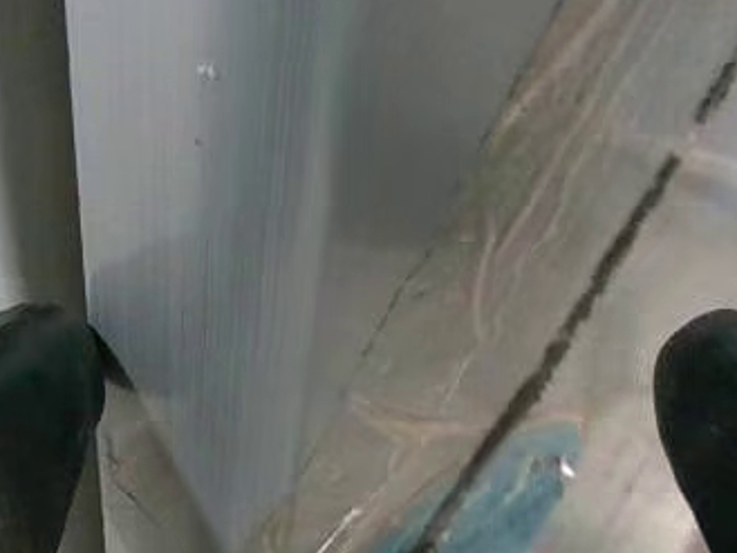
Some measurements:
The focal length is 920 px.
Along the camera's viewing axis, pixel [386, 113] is 78 millimeters out.
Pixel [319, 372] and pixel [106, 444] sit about 30 millimeters from each other.
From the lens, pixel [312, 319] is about 87 millimeters away.
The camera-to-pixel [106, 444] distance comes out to 105 millimeters.
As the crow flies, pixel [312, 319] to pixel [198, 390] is 15 millimeters.
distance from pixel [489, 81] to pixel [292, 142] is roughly 22 millimeters
